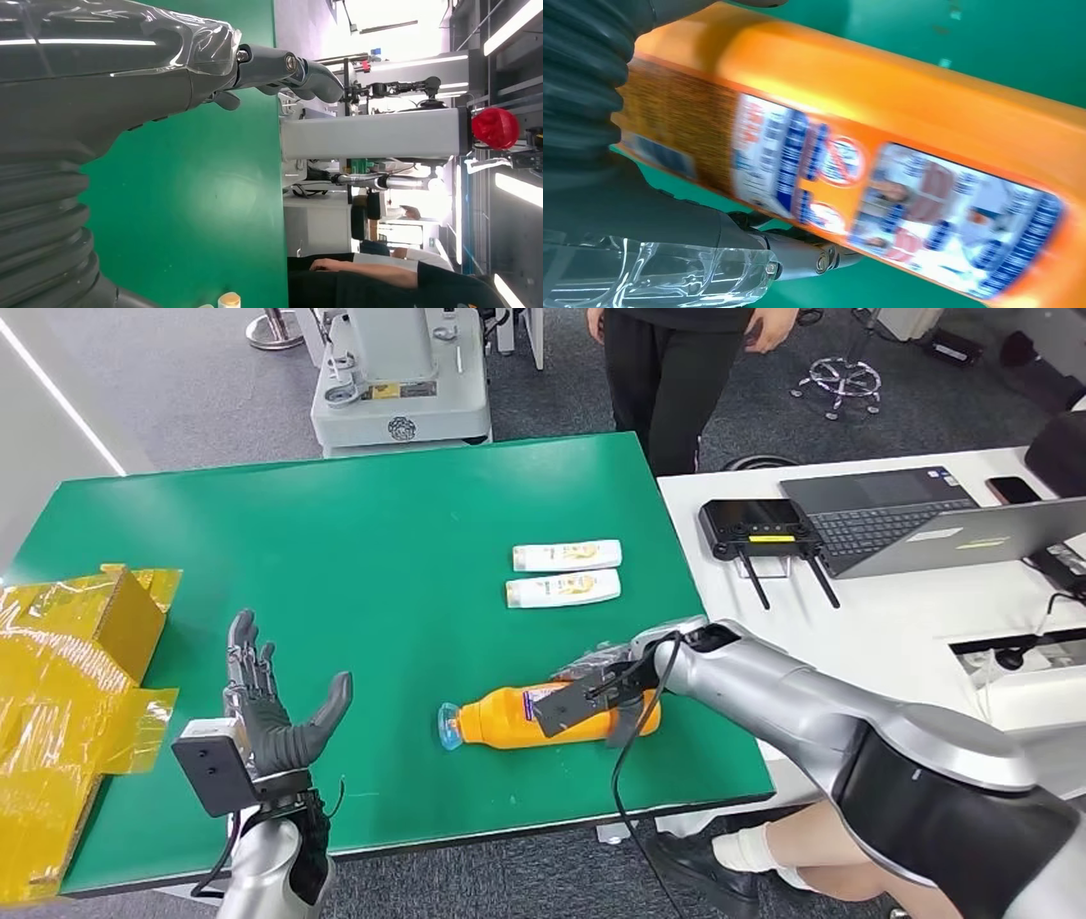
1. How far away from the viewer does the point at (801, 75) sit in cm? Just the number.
9.1
